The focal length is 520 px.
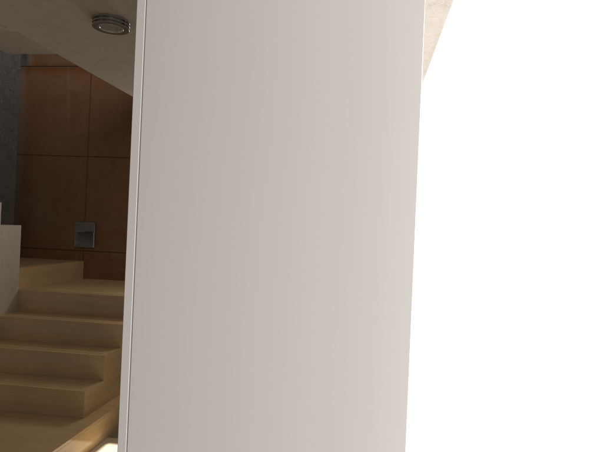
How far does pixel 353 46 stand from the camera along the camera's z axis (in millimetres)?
1052

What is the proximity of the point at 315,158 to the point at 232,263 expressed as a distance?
276 millimetres

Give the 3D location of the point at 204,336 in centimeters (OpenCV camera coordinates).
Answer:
(-20, 23, 109)

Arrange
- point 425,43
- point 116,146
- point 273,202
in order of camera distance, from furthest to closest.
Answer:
point 116,146 > point 425,43 > point 273,202

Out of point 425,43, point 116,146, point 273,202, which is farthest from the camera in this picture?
point 116,146

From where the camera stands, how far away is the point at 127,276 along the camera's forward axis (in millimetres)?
1109

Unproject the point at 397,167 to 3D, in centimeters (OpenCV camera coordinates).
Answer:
(19, -12, 104)

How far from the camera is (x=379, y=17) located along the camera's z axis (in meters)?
1.05

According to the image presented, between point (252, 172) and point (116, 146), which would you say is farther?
point (116, 146)

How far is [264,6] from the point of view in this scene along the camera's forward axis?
1076mm

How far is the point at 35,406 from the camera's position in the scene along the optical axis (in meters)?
3.55

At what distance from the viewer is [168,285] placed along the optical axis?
1.10 metres

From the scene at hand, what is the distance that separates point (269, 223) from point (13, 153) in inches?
209

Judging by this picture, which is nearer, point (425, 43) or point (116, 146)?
point (425, 43)

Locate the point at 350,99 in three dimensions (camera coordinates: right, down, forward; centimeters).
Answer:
(10, -25, 105)

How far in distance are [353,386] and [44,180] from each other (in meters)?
5.26

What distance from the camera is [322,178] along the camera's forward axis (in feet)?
3.47

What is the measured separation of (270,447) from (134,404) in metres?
0.30

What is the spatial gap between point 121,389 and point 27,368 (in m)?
3.25

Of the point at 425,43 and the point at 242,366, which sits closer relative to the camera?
the point at 242,366

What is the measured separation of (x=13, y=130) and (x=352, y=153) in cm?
542

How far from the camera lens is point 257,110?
3.53ft

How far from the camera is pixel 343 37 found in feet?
3.46
